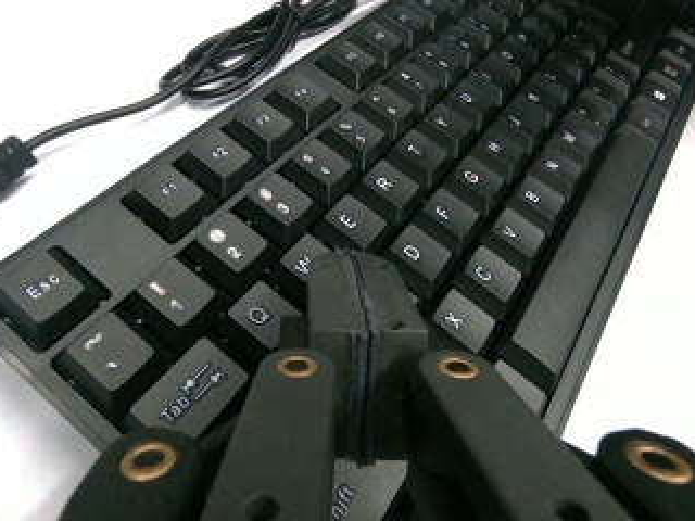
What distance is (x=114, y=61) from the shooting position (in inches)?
6.64

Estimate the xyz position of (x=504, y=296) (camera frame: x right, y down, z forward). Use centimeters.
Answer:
(4.2, 1.0, 13.2)

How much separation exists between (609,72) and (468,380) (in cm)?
19.4

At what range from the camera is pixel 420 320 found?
0.079 m

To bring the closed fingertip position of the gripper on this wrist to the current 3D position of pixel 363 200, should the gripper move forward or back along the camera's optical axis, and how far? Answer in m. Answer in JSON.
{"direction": "forward", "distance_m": 0.026}

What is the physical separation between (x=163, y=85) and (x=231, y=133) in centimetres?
4.6

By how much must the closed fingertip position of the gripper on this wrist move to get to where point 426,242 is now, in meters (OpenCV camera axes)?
(0.022, -0.013, 0.020)

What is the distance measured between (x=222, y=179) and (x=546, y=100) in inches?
5.11

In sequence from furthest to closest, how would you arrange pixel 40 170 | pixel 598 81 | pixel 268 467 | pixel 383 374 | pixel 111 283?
pixel 598 81 → pixel 40 170 → pixel 111 283 → pixel 383 374 → pixel 268 467

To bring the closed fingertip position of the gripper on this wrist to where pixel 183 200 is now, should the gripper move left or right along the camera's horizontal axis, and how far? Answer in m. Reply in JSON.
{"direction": "left", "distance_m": 0.042}

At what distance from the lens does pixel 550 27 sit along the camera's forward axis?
0.216 meters

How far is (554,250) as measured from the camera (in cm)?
14.9

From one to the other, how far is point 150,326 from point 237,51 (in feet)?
0.412

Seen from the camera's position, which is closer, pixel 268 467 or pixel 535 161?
pixel 268 467

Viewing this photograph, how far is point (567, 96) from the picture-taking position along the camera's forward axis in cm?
19.3

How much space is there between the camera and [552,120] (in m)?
0.183

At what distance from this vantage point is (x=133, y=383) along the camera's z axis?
0.312ft

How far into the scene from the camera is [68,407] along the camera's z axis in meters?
0.091

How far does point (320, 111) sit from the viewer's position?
15.1 cm

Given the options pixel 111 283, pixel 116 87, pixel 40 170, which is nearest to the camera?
pixel 111 283

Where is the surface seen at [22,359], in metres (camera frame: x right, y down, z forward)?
(-0.068, 0.021, 0.093)

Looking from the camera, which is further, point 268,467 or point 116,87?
point 116,87

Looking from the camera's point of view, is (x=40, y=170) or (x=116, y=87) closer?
(x=40, y=170)

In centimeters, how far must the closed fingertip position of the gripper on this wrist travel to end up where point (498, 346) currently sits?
4.5

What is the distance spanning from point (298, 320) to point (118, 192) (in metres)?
0.062

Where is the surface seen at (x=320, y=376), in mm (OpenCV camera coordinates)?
(-4, 16, 65)
